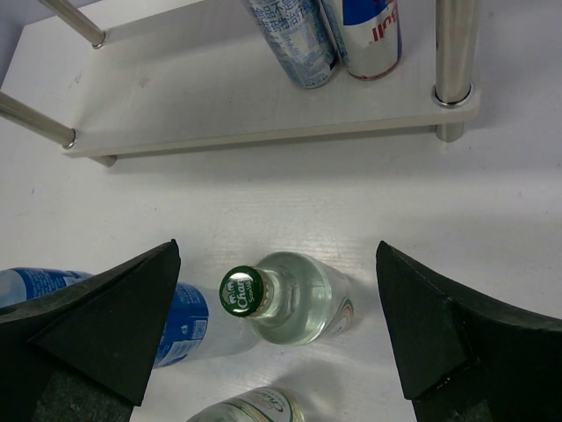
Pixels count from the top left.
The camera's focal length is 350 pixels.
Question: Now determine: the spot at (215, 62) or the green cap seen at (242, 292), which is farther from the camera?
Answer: The spot at (215, 62).

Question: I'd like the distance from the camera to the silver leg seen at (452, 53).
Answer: 8.7 in.

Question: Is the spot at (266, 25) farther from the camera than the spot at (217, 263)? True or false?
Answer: False.

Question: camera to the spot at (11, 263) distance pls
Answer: 21.1 in.

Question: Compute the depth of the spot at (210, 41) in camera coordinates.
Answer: 15.9 in.

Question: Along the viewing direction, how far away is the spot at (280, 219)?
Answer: 14.8 in.

